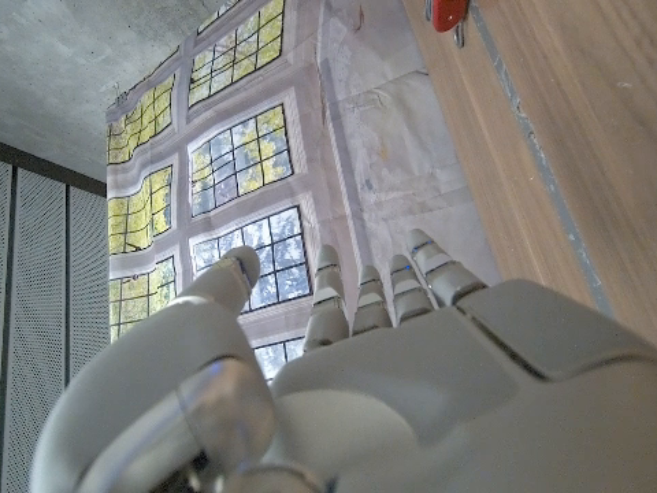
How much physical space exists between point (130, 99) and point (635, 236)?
1187mm

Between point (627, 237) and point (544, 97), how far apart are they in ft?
0.337

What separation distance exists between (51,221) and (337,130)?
1406 millimetres

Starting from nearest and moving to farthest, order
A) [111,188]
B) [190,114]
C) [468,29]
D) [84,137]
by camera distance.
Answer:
[468,29]
[190,114]
[111,188]
[84,137]

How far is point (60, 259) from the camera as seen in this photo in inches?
50.30

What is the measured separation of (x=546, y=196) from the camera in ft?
0.851

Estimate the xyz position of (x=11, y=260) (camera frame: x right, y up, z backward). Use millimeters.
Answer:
(-1221, -52, -1137)

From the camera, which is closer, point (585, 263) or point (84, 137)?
point (585, 263)

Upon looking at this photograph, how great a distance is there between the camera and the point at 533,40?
214mm

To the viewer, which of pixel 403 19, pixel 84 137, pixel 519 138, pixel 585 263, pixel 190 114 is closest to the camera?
pixel 585 263

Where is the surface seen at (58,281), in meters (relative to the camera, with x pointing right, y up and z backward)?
(-1.138, -0.136, -1.245)

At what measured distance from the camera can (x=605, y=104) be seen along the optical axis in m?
0.165

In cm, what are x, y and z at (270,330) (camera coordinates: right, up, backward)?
(-11.0, -14.5, -56.3)

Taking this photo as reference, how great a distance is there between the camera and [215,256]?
2.134 ft

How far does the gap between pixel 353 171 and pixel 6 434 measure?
1409mm

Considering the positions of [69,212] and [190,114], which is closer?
[190,114]

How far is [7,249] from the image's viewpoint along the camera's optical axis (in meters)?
1.138

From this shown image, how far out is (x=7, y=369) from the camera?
3.407 feet

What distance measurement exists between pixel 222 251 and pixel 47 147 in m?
1.247

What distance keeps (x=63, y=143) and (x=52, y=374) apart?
2.887ft

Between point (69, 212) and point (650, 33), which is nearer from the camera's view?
point (650, 33)

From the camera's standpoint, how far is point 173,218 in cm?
72.6

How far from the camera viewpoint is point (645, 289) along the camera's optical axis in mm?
175
